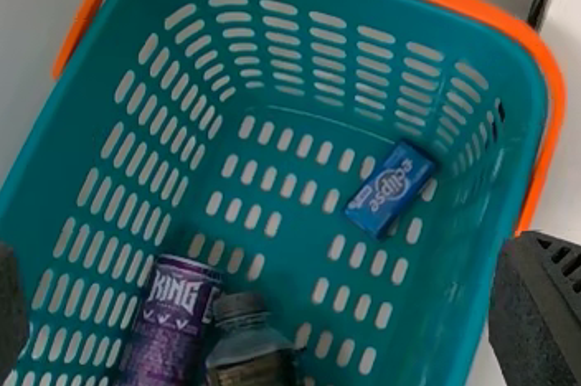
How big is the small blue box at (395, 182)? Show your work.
True size ≈ 7.8 cm
Edge pixels: (359, 225), (421, 152)
Size in the image = √((421 - 359)² + (225 - 152)²) = 96 px
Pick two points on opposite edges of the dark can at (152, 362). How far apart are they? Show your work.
True size ≈ 5.4 cm
Edge pixels: (123, 354), (194, 375)
Size in the image = √((194 - 123)² + (375 - 354)²) = 74 px
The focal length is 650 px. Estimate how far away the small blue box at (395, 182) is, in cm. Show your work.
Depth = focal length · true size / size in the image = 650 · 7.8 / 96 = 52.8 cm
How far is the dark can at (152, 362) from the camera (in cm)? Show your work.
Depth = focal length · true size / size in the image = 650 · 5.4 / 74 = 47.4 cm
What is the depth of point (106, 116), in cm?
40.0
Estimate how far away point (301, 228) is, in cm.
53.6
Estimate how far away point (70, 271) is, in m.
0.417
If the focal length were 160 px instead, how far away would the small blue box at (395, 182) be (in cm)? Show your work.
Depth = focal length · true size / size in the image = 160 · 7.8 / 96 = 13.0 cm
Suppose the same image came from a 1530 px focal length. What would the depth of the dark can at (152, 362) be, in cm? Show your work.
Depth = focal length · true size / size in the image = 1530 · 5.4 / 74 = 111.6 cm
